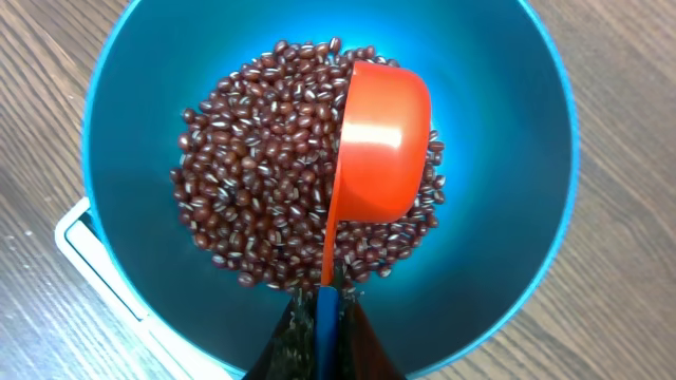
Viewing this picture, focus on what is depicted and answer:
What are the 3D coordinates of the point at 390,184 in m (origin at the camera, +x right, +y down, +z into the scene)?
(0.019, -0.001, 0.117)

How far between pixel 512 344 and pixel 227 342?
18.1 centimetres

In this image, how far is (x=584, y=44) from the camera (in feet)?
0.773

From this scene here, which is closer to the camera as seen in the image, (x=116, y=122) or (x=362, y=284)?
(x=116, y=122)

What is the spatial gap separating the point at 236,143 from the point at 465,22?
11.0 cm

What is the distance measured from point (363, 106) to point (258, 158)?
0.060m

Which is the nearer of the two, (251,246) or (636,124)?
(251,246)

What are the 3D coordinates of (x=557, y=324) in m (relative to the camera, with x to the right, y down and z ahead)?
(0.140, 0.086, 0.214)

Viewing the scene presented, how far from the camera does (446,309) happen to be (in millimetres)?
132

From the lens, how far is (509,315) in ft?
0.358

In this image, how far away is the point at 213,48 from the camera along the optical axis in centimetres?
15.6

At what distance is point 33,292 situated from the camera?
201 millimetres

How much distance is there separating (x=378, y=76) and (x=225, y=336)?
10.5cm

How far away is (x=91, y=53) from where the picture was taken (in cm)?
21.8

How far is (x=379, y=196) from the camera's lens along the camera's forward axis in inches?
4.68

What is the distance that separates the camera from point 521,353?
21.1 cm

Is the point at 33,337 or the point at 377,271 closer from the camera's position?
the point at 377,271
